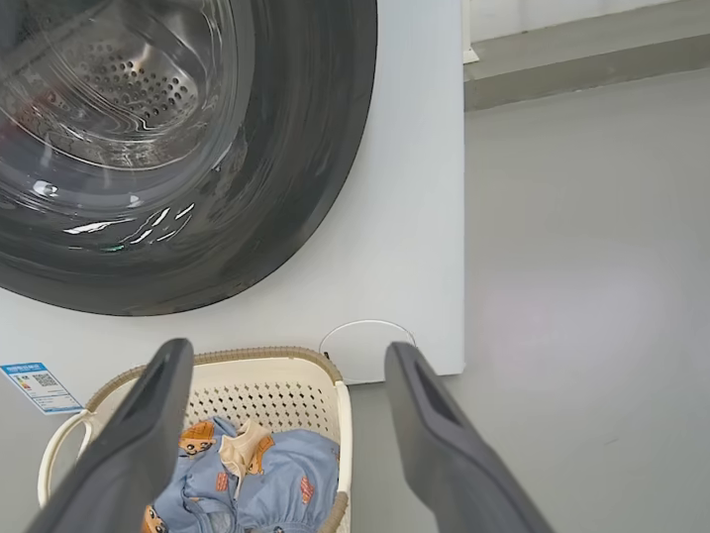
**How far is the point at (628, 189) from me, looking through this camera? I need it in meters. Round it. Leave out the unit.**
0.83

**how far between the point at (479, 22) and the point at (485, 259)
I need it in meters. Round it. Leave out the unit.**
0.80

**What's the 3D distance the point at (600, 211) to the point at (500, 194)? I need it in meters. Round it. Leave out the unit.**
0.15

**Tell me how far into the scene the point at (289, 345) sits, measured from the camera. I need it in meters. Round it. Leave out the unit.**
0.54

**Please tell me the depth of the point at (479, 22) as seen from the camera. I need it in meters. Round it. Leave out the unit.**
1.29

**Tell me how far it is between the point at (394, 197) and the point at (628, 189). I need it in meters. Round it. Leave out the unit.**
0.56

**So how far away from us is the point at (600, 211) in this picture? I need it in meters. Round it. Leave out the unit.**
0.81

